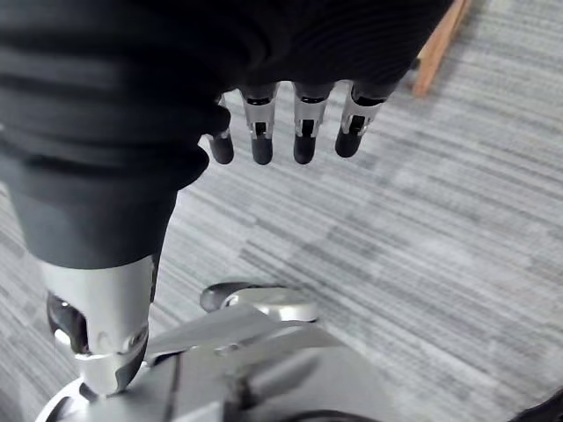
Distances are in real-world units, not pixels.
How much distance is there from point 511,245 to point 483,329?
0.558ft

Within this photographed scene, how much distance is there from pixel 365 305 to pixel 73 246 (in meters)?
0.55

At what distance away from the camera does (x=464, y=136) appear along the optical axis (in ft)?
1.85

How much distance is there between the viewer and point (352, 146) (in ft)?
0.57

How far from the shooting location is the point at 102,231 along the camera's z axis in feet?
0.19

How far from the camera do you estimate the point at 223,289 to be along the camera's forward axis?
0.58m

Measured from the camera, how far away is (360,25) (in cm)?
6.6

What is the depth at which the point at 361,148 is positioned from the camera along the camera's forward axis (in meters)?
0.60

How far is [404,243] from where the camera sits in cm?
54.5

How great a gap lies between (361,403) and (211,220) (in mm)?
523

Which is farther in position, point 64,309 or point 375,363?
point 375,363

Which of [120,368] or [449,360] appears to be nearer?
[120,368]

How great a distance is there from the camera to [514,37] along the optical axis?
58.8 cm

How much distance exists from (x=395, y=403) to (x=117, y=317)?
0.58 m

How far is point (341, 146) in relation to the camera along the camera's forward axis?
17.8 cm

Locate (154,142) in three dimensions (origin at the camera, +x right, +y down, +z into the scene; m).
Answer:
(-0.023, -0.015, 0.050)

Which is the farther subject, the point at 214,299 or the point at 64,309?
the point at 214,299

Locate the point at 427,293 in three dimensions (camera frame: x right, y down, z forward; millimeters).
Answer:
(298, 142, 518)

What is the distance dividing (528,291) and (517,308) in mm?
38

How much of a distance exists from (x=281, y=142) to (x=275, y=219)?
19.2cm

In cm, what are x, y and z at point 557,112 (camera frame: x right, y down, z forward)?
(59.4, -22.9, 54.0)
